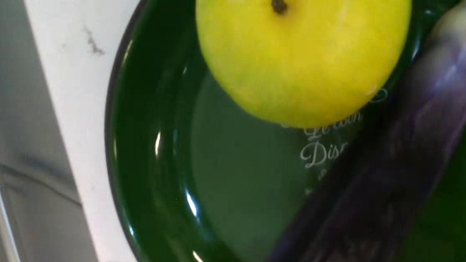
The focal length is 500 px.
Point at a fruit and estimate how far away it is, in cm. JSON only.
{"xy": [302, 63], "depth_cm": 17.8}
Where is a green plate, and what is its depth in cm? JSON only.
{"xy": [211, 180], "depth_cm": 27.5}
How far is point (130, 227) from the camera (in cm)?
26.4
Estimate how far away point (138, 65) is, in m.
0.25
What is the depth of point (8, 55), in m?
0.48
